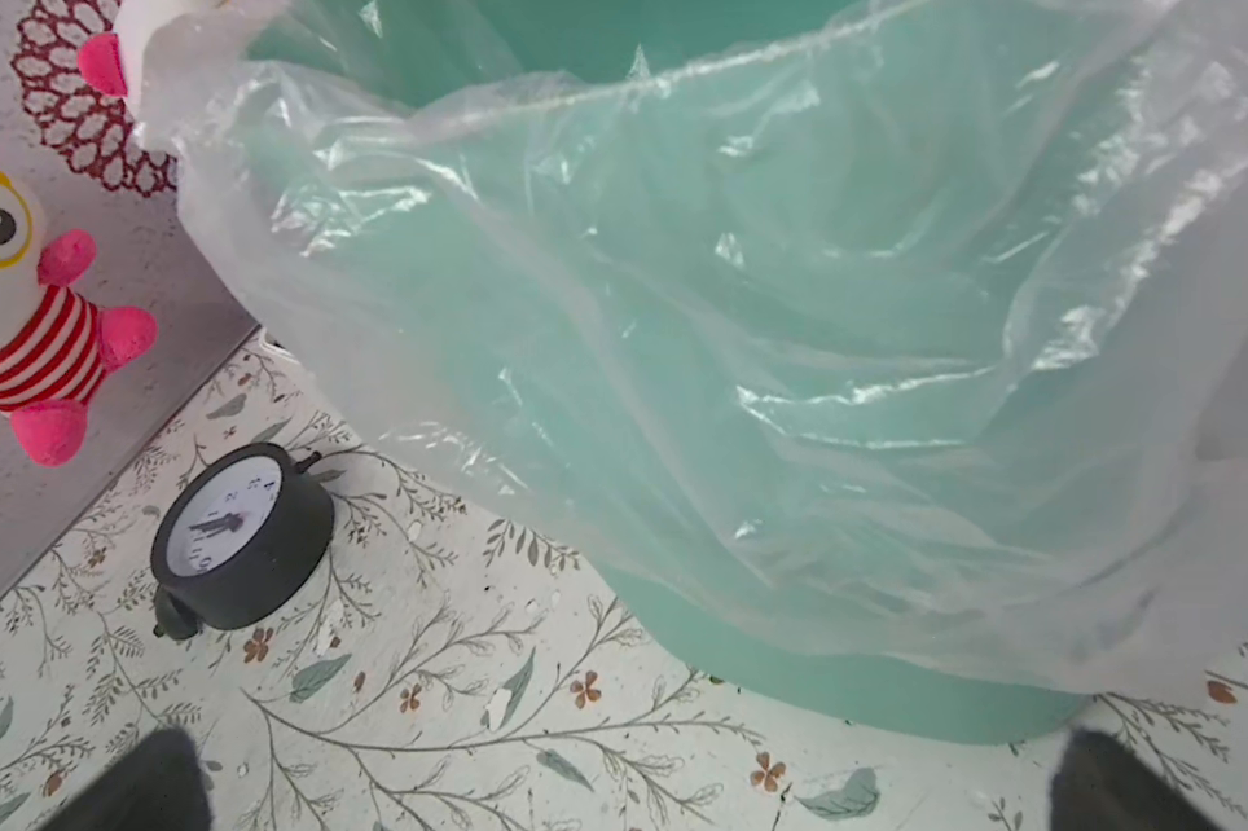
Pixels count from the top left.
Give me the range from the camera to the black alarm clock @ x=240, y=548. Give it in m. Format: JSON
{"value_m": 0.445}
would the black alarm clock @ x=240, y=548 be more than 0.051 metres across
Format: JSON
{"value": true}
